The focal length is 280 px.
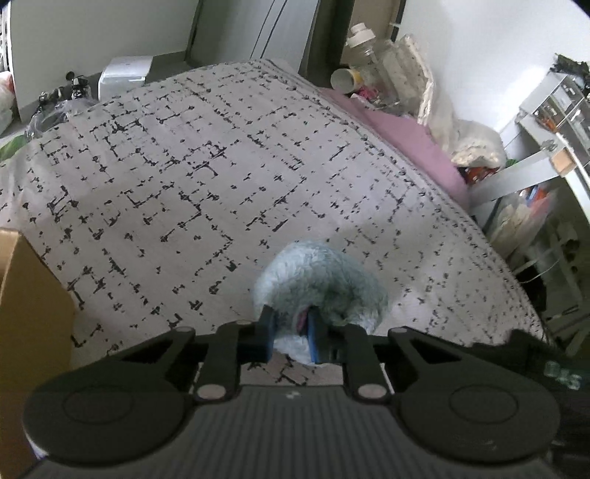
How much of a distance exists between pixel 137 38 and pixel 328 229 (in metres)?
1.288

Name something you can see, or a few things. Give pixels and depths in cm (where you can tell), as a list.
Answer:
- soft toy (321, 280): 14.8 cm
- bed (177, 177): 23.2 cm
- cardboard box (26, 306)

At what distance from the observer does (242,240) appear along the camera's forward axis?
0.227m

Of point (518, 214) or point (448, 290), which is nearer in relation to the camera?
point (448, 290)

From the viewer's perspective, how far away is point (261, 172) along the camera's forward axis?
0.268 metres

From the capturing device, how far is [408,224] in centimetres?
31.4

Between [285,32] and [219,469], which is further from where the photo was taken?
[285,32]

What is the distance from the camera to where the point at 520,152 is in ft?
1.888

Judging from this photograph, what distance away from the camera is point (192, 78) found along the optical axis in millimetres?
307

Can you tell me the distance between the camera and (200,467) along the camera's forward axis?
0.035 m

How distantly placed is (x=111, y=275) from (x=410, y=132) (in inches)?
20.06

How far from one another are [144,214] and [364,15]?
0.646 meters

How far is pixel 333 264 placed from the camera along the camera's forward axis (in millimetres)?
152

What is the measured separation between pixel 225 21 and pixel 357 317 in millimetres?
1329

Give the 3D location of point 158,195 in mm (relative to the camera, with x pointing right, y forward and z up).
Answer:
(-117, 216, 44)

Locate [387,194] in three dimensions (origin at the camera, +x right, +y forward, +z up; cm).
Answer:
(11.7, 32.1, 6.3)

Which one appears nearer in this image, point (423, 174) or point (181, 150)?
point (181, 150)

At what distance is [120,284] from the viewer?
17.1cm
